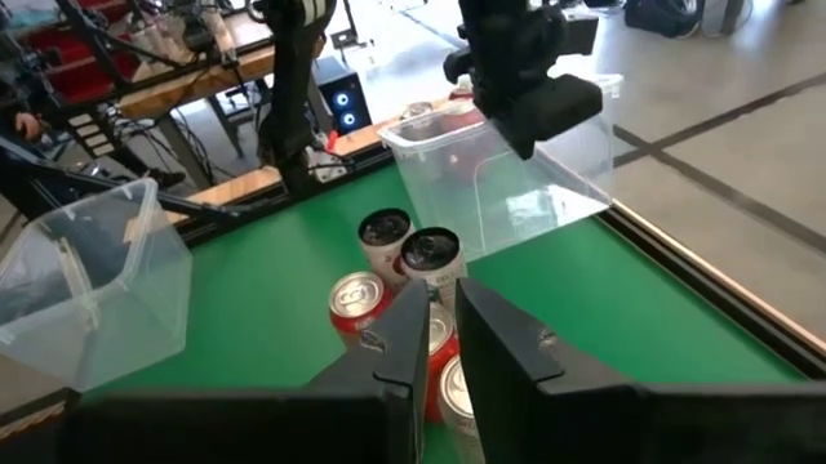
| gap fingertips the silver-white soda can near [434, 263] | 25.0 cm. |
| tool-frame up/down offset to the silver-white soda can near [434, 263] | Down by 9.6 cm. |
